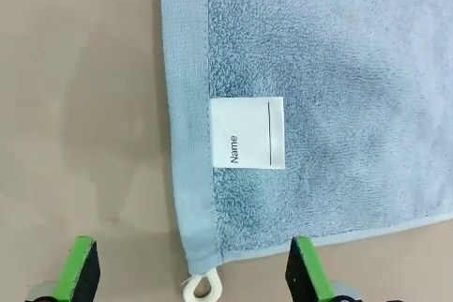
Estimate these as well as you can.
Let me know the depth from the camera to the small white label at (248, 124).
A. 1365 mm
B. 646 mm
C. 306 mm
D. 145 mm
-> D.
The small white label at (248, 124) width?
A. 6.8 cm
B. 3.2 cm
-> B.
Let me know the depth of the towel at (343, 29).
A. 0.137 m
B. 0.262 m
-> A.
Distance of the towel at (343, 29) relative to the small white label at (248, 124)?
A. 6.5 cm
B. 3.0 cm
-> A.
